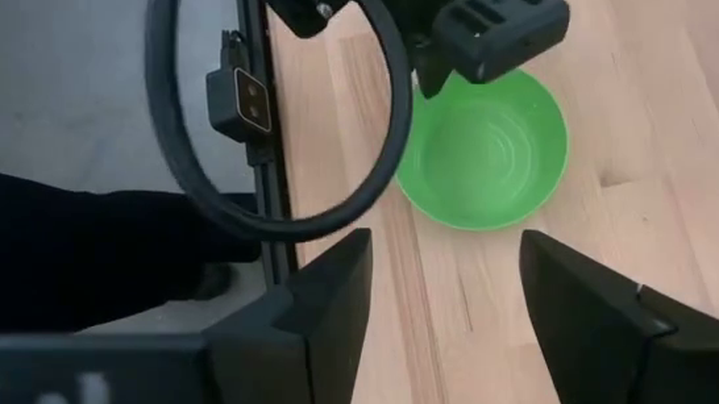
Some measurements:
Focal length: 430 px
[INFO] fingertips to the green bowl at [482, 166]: 227 mm
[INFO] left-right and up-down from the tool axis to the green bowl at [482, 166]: 44 mm to the right and 46 mm down
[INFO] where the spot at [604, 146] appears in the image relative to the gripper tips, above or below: above
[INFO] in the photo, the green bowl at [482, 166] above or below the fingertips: above
